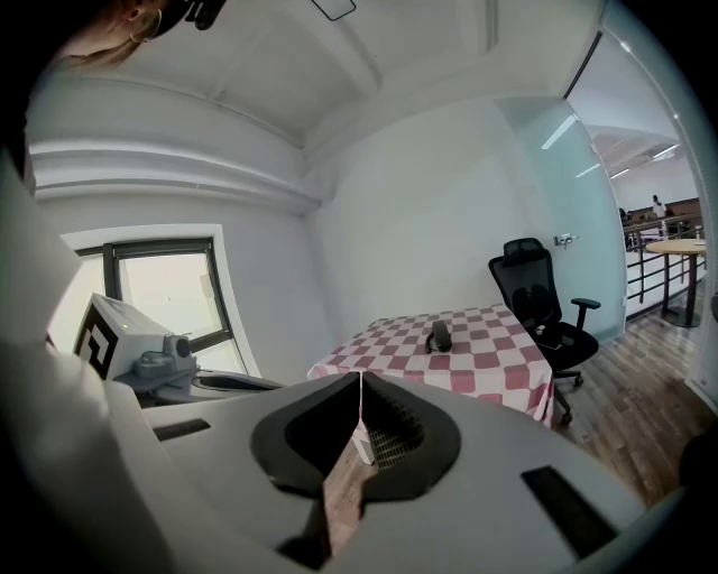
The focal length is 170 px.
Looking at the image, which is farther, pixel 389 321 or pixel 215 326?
pixel 215 326

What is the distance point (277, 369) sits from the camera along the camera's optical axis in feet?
4.324

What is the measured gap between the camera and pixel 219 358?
3.883 ft

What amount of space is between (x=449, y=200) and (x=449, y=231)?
276mm

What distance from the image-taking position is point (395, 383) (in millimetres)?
94

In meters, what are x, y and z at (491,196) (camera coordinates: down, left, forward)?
(-0.748, -1.079, 1.099)

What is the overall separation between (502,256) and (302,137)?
2848 mm

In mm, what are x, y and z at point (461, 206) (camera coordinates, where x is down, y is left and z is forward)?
(-678, -846, 1232)

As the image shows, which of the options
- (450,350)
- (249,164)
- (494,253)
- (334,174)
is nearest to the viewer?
(450,350)

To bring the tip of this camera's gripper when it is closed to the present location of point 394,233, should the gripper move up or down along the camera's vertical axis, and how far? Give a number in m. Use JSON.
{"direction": "up", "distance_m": 0.553}

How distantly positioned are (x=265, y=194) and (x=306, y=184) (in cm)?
54.6

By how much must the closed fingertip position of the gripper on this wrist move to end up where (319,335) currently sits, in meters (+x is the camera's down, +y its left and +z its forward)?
(0.496, 0.466, 1.733)

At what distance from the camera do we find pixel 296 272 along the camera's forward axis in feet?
5.763

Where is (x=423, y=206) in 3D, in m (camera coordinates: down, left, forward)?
(-0.712, -0.551, 1.372)

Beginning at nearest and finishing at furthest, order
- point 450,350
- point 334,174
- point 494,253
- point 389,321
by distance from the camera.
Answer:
point 450,350 < point 389,321 < point 494,253 < point 334,174

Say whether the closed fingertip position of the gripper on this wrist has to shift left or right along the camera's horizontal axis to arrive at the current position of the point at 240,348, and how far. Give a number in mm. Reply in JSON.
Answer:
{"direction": "left", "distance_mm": 1041}

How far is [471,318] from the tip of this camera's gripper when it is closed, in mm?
817

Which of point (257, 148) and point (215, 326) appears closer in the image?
point (215, 326)

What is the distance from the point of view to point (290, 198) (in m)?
1.509

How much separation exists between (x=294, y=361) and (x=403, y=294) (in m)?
1.230

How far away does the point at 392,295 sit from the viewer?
164.2cm

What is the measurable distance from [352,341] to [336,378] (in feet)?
2.616

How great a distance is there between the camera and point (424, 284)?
4.881 ft

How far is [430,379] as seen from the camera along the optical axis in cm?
42.9

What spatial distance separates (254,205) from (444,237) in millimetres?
1779

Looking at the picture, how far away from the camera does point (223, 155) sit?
3.472 ft

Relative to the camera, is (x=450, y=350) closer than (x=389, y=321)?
Yes
